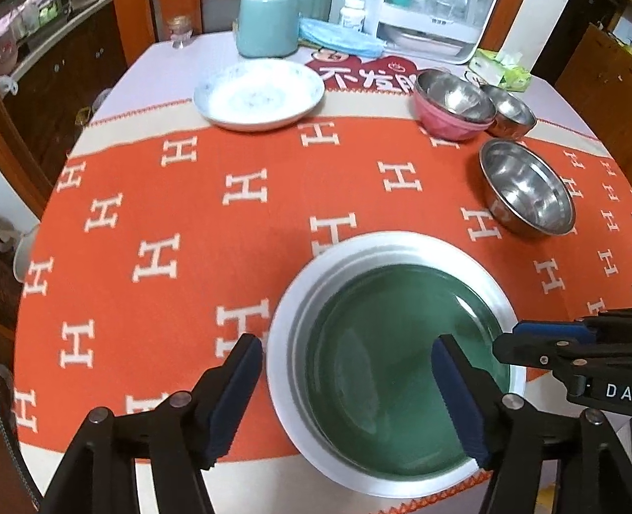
What depth would a depth sensor at the camera report for the surface at 503,444? Use a full sentence.
Answer: Along the camera's viewing axis, the surface at 503,444 is 5.6 cm out.
Please tell me the depth of the surface at 465,489 as seen from the camera. Use a full sentence.
Answer: The z-distance from the camera to the surface at 465,489 is 17.7 cm.
The surface at 340,0 is how far from the camera? Use a full sentence.
Answer: The photo places the surface at 340,0 at a depth of 46.1 cm.
What depth does the camera see the surface at 261,506 at? Use a full sentence.
Answer: The photo places the surface at 261,506 at a depth of 16.9 cm.
Tell me how far into the scene the surface at 255,259 sits, measured from the camera. Use a full sentence.
Answer: The camera sees the surface at 255,259 at a depth of 26.7 cm.
Depth of the surface at 217,25 from the viewer? Use a full sentence.
Answer: The surface at 217,25 is at a depth of 53.7 cm.
How much is the distance from the surface at 465,489 to the surface at 503,444? Use a full sentence.
Answer: The real-world distance between the surface at 465,489 and the surface at 503,444 is approximately 20.5 cm.
